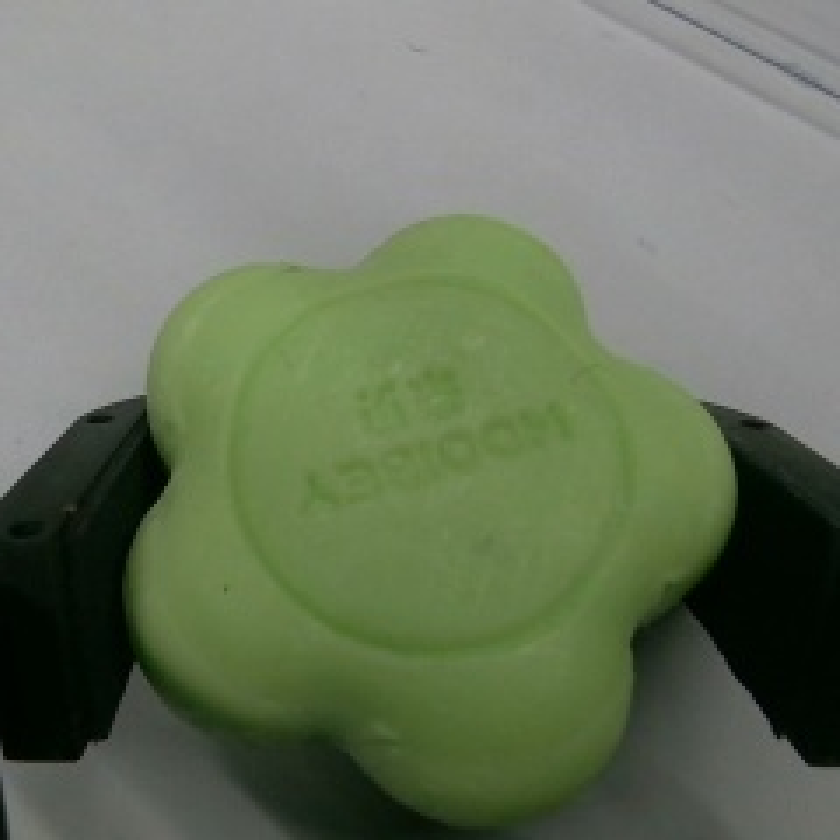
I'd like to know the width of the green soap. Reply in plain English. -> I'd estimate 5.4 centimetres.
Find the distance between the green soap and the camera. Reply in plain English. -> That's 6.6 centimetres.
